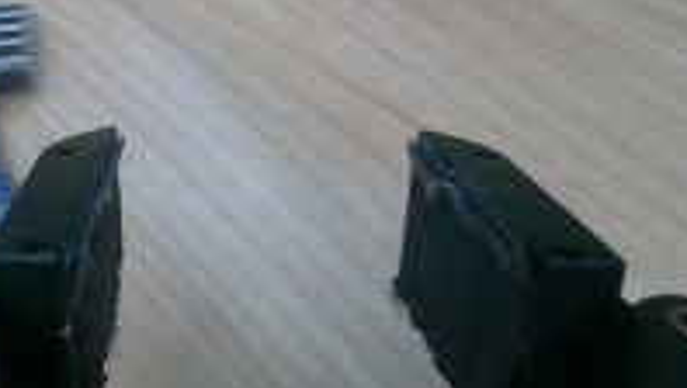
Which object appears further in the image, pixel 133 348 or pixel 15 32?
pixel 15 32

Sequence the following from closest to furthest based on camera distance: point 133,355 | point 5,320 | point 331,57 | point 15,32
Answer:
point 5,320, point 133,355, point 15,32, point 331,57

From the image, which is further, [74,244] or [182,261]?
[182,261]

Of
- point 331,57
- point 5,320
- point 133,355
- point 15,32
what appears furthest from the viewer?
point 331,57

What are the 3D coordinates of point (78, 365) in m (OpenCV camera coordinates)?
(-0.027, 0.018, 0.075)

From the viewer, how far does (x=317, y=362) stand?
0.510 feet

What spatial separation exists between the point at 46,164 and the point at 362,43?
127 millimetres

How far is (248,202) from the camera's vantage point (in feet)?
0.56

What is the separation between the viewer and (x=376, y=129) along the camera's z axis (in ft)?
0.62

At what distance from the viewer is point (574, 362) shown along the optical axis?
0.265ft

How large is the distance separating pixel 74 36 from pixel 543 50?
0.408 feet

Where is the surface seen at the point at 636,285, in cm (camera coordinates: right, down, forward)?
(6.1, 1.9, 17.8)

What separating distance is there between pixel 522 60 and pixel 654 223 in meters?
0.05

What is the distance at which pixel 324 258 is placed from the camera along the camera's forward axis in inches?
6.62

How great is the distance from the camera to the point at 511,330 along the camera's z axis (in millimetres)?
81

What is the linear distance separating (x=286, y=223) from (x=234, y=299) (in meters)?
0.02

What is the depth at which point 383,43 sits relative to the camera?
0.20 m

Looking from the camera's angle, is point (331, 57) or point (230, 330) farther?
point (331, 57)

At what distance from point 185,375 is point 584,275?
9.4cm

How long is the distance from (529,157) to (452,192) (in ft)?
0.34

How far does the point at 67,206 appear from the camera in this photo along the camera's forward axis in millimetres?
80

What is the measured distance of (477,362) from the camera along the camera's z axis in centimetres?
8.9

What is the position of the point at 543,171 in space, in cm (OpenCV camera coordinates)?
(4.6, -0.6, 19.1)
